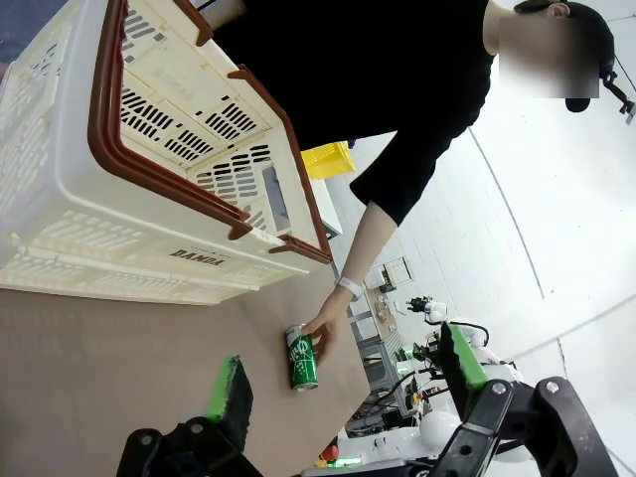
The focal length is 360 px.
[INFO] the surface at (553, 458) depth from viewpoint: 8 centimeters
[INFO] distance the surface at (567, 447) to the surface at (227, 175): 53 centimeters
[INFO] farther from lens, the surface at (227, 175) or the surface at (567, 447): The surface at (227, 175)
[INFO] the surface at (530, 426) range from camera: 9 centimeters
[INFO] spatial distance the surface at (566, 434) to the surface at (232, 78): 43 centimeters
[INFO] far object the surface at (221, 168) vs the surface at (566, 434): The surface at (221, 168)
